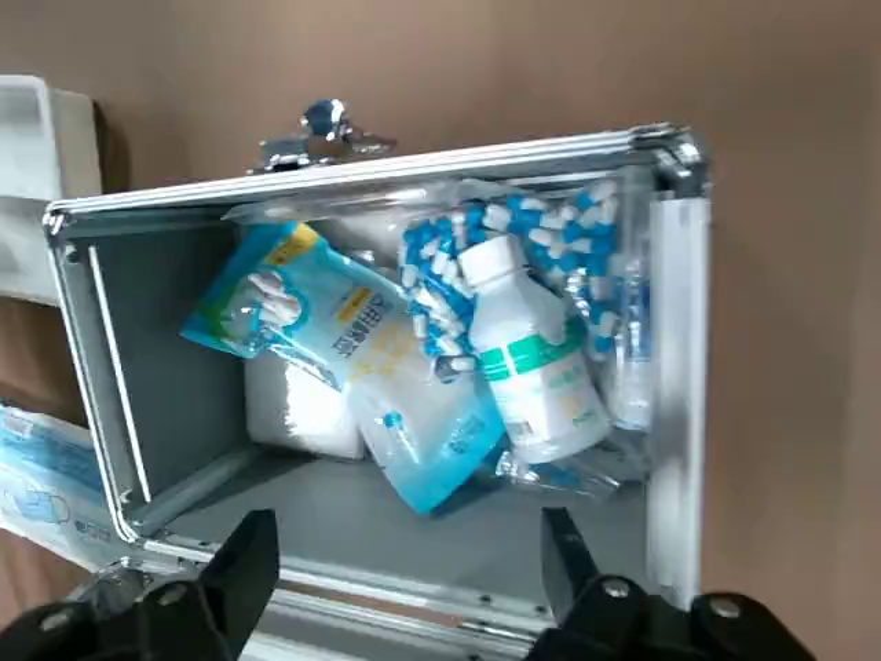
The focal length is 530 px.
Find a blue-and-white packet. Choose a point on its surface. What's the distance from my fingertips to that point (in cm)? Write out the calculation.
Where the fingertips would meet: pixel (413, 519), depth ≈ 15.6 cm
Blue-and-white packet: pixel (362, 331), depth ≈ 26.8 cm
Ahead = object depth − fingertip depth = 26.8 − 15.6 = 11.2 cm
Right of the fingertips ≈ -3.1 cm
Down from the fingertips ≈ -5.5 cm
Straight-line distance = √(ahead² + right² + down²) = √(11.2² + (-3.1)² + (-5.5)²) = 12.9 cm
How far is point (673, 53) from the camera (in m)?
0.230
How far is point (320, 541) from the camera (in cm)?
24.0
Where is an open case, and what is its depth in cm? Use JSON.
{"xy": [165, 371], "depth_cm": 26.7}
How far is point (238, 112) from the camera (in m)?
0.314
